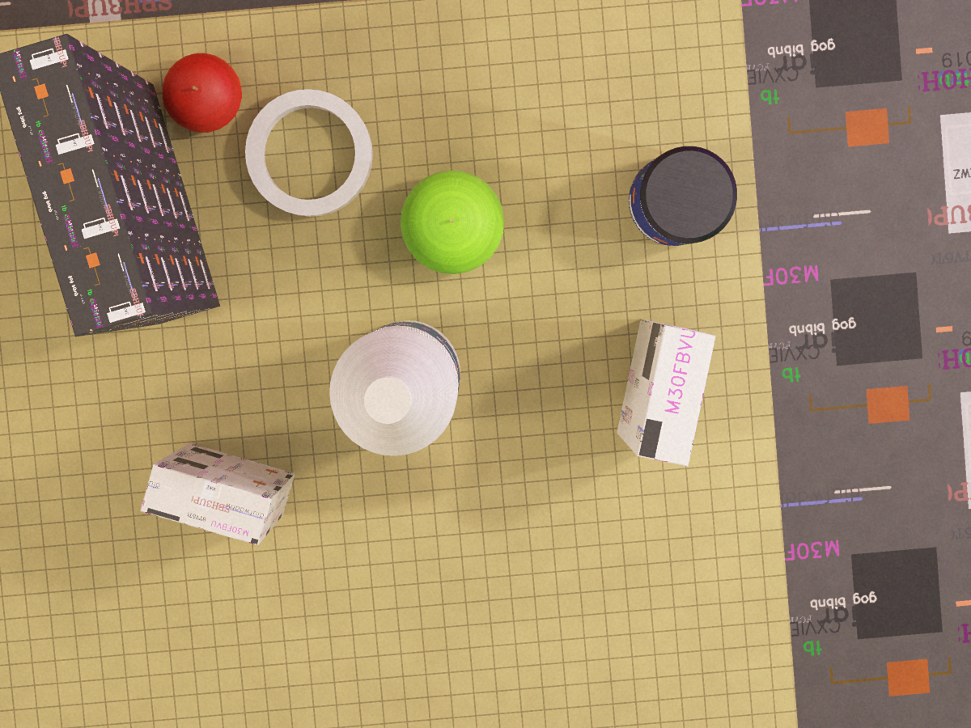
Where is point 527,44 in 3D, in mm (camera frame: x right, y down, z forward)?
(35, -261, 1413)

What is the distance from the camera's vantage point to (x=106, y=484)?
4.690 ft

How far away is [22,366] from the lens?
4.673 ft

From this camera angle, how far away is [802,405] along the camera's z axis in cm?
216.0

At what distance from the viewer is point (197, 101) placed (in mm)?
1357

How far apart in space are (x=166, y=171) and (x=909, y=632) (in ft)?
4.062

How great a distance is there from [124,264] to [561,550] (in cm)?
48.4

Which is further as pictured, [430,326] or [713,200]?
[430,326]

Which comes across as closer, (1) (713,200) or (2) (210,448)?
(1) (713,200)

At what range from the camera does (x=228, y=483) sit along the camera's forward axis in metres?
1.279

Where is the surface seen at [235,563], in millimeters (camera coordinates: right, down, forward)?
(-207, 165, 1433)

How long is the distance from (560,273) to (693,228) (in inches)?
5.88

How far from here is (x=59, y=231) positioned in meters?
1.121

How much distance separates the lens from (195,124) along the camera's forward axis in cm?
136.9

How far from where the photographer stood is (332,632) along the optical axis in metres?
1.437

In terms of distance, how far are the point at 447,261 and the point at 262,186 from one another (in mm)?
166
